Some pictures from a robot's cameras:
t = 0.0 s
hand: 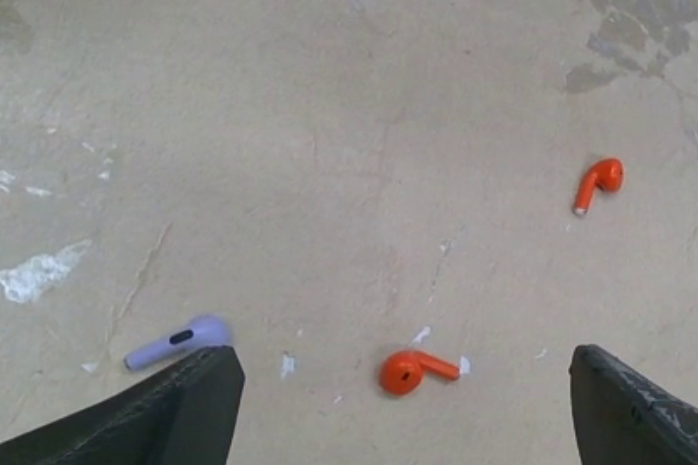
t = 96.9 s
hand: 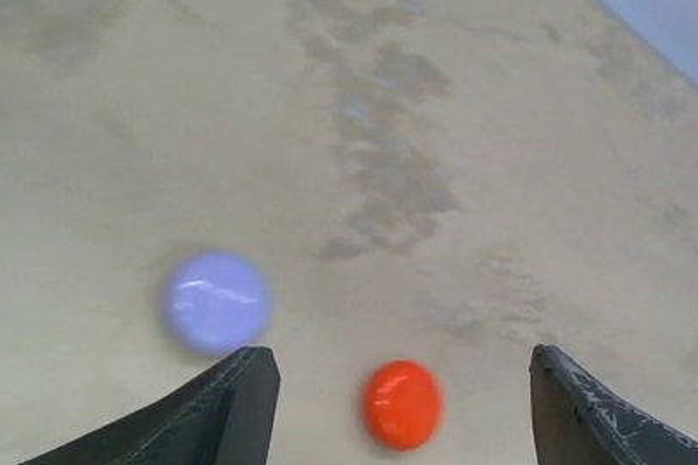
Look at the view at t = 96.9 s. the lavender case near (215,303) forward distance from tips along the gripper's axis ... 108 mm
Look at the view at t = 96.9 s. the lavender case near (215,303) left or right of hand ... left
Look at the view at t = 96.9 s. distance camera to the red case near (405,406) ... 360 mm
